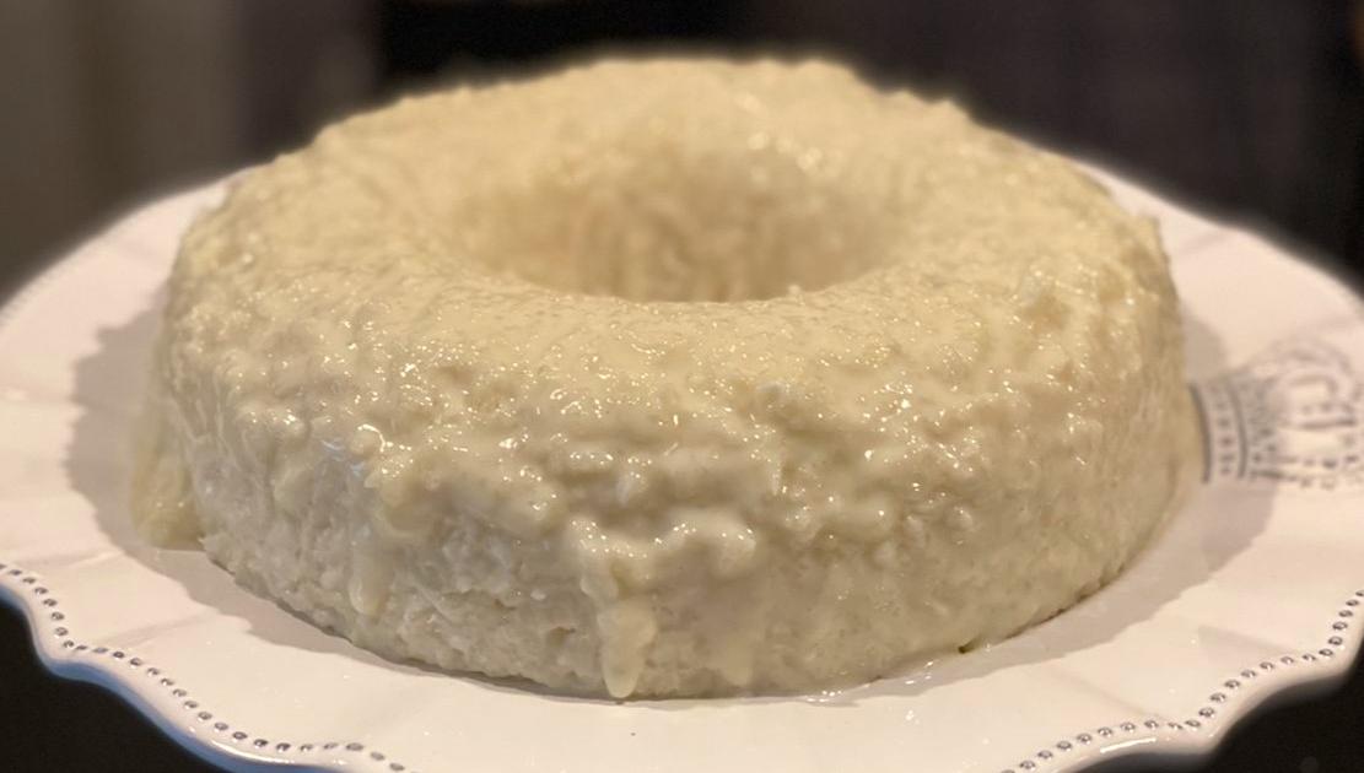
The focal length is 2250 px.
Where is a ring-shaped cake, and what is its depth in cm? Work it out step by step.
Position in the image: (667, 378)
Opposite edges: (160, 378), (1182, 378)
Size in the image = 1182 − 160 = 1022 px
Real size ≈ 23.5 cm
Distance = focal length × real size / size in the image = 2250 × 23.5 / 1022 = 51.7 cm
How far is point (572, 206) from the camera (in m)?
0.62
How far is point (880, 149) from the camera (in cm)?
61.5
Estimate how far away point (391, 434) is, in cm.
49.8
